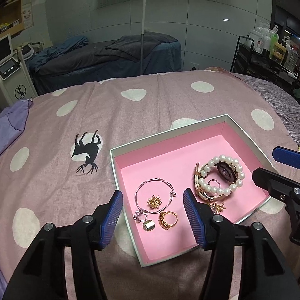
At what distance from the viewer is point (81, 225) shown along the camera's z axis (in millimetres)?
69

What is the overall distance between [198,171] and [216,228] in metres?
0.125

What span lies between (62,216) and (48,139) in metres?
0.189

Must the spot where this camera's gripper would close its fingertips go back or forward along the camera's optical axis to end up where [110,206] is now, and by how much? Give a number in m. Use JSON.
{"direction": "back", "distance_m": 0.032}

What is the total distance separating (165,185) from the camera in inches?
7.76

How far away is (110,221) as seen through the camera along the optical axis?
0.085 m

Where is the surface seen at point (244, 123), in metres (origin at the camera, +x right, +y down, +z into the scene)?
(0.207, -0.060, 0.256)

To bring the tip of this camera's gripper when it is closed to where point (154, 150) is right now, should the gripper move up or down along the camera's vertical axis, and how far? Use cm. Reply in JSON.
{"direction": "up", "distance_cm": 3.9}

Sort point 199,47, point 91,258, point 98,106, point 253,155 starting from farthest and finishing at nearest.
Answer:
point 199,47 → point 98,106 → point 253,155 → point 91,258

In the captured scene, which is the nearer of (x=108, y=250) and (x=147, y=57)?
(x=108, y=250)

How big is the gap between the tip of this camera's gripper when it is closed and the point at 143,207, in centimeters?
6.4

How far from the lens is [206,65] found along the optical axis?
3.646ft

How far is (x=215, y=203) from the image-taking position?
0.169 metres

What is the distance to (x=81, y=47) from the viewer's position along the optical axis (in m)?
1.176

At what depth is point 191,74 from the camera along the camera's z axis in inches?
16.74

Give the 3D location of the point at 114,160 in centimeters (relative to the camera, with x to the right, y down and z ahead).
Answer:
(-4.9, 1.3, 18.9)

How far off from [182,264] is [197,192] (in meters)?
0.097

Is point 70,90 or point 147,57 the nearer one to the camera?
point 70,90

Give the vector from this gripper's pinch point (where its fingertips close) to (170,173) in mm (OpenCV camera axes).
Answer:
(27, -4, 79)

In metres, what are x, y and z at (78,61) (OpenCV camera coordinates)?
(-0.545, -0.678, 0.820)

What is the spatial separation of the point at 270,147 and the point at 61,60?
1.523m

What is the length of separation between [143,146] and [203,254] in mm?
169

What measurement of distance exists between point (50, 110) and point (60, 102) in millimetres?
44

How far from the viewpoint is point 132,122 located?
11.22 inches

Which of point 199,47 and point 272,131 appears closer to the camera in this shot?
point 272,131

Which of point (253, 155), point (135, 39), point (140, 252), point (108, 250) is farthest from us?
point (135, 39)

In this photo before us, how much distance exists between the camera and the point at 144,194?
0.627 feet
